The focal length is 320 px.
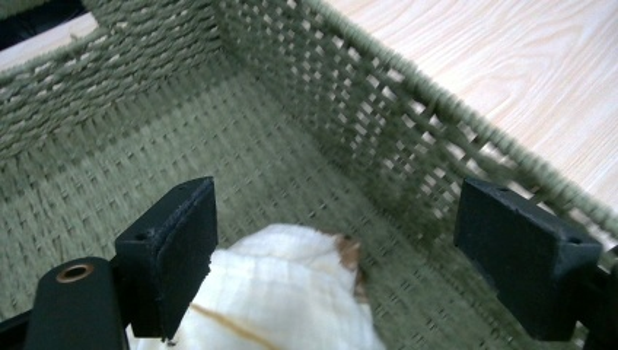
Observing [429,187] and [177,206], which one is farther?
[429,187]

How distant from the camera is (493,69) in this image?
0.951 ft

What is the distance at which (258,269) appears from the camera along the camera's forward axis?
175 mm

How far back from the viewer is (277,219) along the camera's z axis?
228 mm

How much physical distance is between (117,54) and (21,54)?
0.174 m

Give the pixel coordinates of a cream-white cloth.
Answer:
(283, 290)

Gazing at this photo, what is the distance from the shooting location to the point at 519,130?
258mm

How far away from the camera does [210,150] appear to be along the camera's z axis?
0.839ft

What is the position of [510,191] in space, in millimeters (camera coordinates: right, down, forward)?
(54, 4, 84)

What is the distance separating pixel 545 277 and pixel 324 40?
0.139 m

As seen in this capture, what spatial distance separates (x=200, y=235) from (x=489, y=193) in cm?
7.8

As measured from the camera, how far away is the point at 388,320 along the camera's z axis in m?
0.196

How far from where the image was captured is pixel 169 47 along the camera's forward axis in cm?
26.9

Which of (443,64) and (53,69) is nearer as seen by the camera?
(53,69)

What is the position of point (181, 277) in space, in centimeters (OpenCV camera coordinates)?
(-3.1, 2.5, 7.5)

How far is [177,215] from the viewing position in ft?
0.245

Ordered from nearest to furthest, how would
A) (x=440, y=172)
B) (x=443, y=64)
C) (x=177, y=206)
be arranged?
(x=177, y=206) → (x=440, y=172) → (x=443, y=64)
